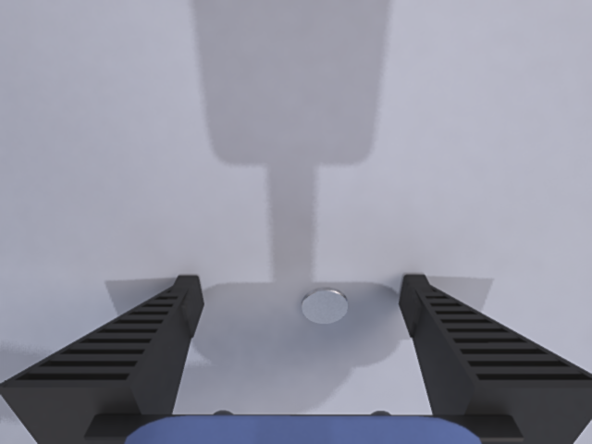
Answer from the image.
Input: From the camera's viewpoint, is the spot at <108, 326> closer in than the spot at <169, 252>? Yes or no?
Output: yes
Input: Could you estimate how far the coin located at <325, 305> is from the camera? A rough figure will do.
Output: roughly 130 mm
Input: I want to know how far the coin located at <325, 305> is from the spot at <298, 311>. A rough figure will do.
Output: roughly 12 mm
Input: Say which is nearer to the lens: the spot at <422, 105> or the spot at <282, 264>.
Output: the spot at <422, 105>
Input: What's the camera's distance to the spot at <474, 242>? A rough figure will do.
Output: roughly 117 mm
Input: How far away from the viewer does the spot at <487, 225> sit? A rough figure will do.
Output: roughly 114 mm
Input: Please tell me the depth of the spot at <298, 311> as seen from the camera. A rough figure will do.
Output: roughly 135 mm
